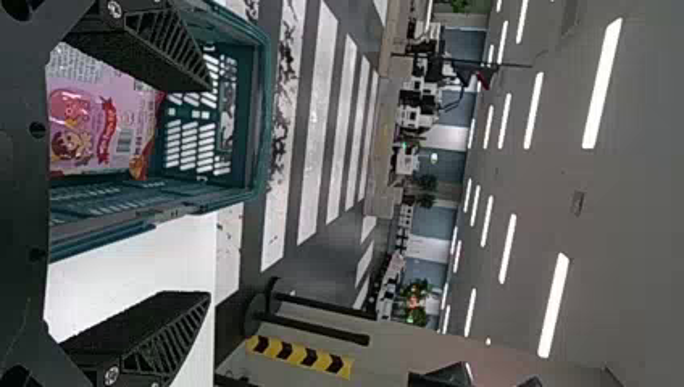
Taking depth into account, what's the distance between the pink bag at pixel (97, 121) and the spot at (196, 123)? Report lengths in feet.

0.4

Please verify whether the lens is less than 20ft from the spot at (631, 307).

Yep.

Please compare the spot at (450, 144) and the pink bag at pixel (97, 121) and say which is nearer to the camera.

pink bag at pixel (97, 121)

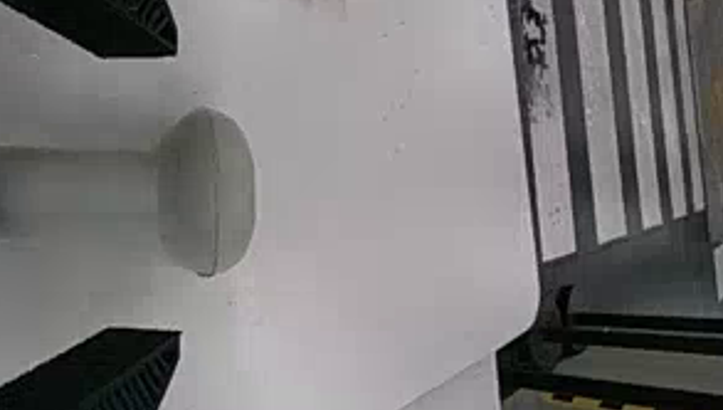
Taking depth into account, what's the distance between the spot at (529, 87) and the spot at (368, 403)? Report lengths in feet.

7.4

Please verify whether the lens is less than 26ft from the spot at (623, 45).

Yep.

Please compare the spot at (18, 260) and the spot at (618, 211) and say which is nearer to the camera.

spot at (18, 260)

